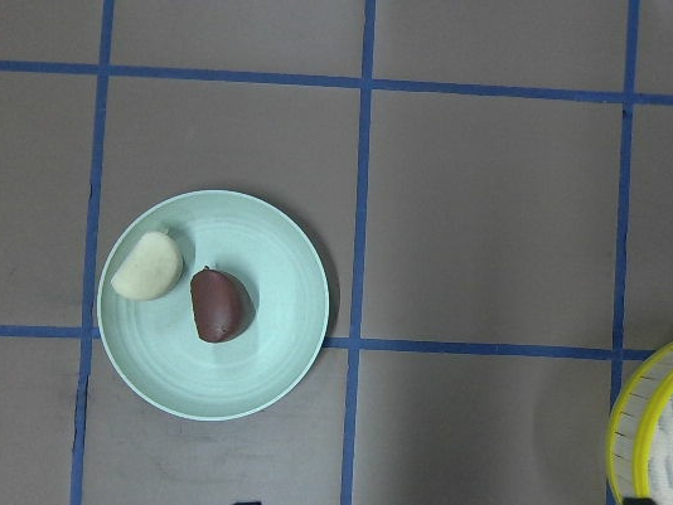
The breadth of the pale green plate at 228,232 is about 7.9 in.
